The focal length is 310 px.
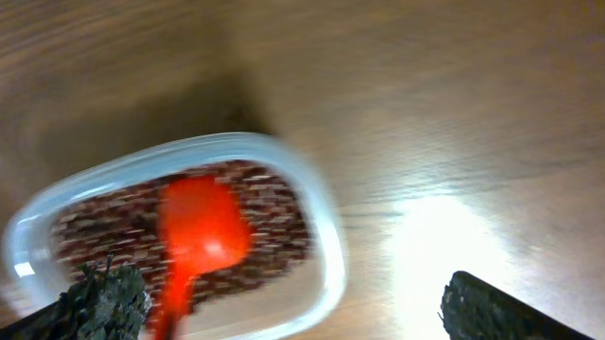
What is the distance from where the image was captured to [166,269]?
0.179 metres

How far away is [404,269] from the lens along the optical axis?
0.253 m

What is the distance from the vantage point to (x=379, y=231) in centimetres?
24.0

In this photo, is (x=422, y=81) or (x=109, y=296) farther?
(x=422, y=81)

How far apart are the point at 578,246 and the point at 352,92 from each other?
22.3cm

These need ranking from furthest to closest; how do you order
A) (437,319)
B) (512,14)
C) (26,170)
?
(437,319) → (26,170) → (512,14)

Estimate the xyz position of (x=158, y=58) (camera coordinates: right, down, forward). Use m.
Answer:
(-0.089, -0.069, 0.191)

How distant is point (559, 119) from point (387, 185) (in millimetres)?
123

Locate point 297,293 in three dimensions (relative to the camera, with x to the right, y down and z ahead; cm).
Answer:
(-0.3, 7.3, 18.6)

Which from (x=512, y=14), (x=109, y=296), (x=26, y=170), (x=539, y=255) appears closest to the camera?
(x=109, y=296)

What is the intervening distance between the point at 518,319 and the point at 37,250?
20.2 cm

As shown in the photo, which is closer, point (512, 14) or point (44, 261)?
point (44, 261)

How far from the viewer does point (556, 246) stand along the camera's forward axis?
24.9 centimetres

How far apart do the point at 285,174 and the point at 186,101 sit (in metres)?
0.101

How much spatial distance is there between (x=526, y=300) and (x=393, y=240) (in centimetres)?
13.7

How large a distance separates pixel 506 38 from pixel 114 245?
262mm

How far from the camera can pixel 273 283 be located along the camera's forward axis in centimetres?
20.0

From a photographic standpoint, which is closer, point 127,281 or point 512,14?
point 127,281

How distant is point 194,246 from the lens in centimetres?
16.6

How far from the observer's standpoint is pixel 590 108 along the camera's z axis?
210mm

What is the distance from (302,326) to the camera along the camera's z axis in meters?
0.175

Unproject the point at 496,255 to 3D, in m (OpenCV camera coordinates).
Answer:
(0.155, 0.068, 0.251)

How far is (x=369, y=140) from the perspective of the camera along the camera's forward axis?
213mm
